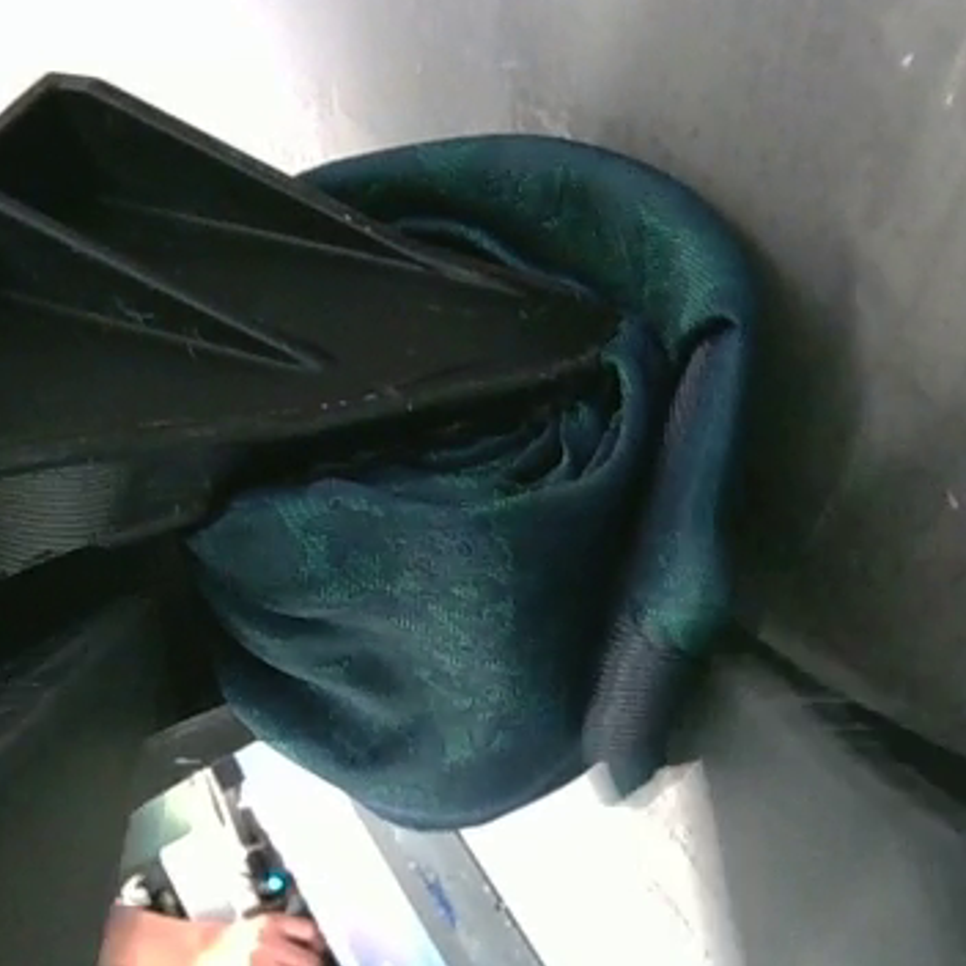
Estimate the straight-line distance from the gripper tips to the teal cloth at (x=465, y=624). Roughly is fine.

4 centimetres

